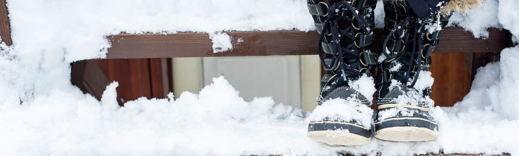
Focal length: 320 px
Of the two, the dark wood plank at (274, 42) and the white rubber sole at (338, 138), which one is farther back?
The dark wood plank

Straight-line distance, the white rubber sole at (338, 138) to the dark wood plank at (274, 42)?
279 millimeters

